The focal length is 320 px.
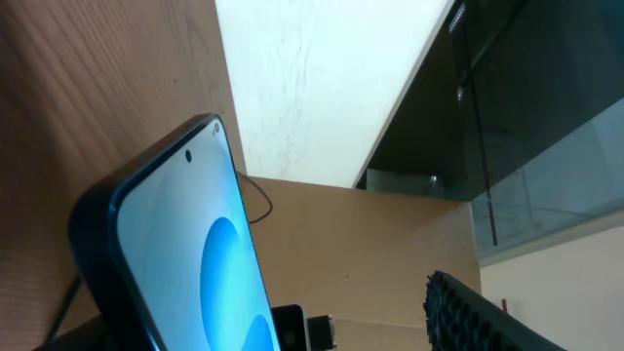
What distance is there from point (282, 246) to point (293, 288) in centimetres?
12.9

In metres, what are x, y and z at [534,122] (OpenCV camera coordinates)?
(1.150, -0.278, 1.636)

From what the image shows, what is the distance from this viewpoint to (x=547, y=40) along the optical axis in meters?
1.392

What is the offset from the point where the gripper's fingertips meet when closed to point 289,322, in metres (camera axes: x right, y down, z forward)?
(-0.017, 0.071, 0.129)

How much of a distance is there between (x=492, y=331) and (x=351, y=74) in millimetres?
610

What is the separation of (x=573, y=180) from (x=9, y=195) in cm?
205.8

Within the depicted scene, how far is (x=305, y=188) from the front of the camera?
1065mm

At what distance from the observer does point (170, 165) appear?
7.4cm

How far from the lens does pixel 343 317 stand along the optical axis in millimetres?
908

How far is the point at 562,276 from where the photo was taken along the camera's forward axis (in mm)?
1873

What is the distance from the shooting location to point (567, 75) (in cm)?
142.7

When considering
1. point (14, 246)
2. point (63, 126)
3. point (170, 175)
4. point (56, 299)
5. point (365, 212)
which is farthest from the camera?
point (365, 212)

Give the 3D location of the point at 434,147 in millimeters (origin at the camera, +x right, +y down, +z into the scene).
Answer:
(663, -155, 1746)

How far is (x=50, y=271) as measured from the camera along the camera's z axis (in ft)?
0.788

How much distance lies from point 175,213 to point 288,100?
2.169 feet

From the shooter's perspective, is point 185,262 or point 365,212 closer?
point 185,262

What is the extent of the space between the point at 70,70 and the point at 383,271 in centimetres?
91.2

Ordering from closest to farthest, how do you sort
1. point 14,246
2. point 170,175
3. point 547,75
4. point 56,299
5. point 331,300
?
point 170,175 → point 14,246 → point 56,299 → point 331,300 → point 547,75

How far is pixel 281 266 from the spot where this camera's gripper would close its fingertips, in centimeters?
89.4

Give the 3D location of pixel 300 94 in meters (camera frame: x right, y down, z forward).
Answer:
(-0.029, -0.177, 0.686)

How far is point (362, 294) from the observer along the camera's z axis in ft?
3.072

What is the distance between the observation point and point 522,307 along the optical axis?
2611mm

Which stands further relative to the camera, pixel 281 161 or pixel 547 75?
pixel 547 75

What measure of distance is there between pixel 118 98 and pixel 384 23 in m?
0.411

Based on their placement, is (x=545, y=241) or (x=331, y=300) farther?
(x=545, y=241)

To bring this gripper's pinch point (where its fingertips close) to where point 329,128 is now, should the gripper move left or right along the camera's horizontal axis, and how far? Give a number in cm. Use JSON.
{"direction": "right", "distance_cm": 3.8}

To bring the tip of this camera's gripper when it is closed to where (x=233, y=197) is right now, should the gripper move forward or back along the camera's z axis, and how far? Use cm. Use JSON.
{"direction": "forward", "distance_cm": 2.6}
